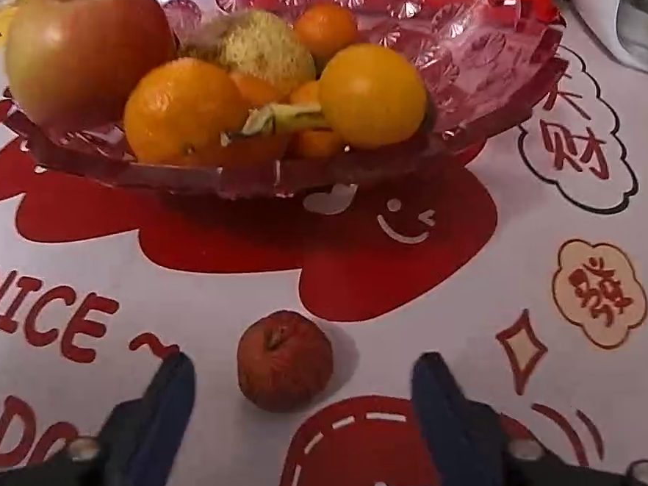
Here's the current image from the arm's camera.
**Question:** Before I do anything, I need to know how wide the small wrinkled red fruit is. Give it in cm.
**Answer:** ~3.0 cm

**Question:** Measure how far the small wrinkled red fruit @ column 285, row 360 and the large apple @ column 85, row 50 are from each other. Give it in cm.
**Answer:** ~11.8 cm

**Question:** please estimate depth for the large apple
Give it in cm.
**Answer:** ~12.5 cm

